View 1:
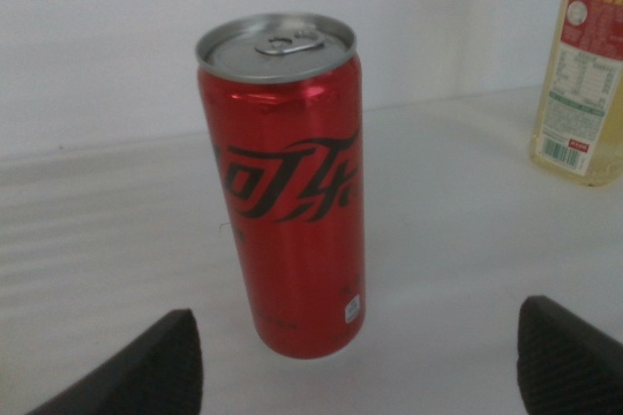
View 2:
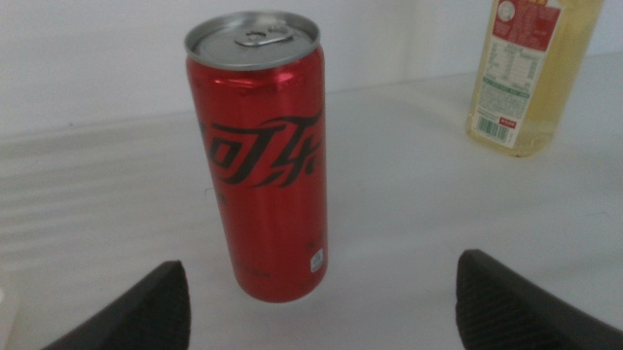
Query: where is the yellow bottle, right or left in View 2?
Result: Right.
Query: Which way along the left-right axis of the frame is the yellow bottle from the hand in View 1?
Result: Right.
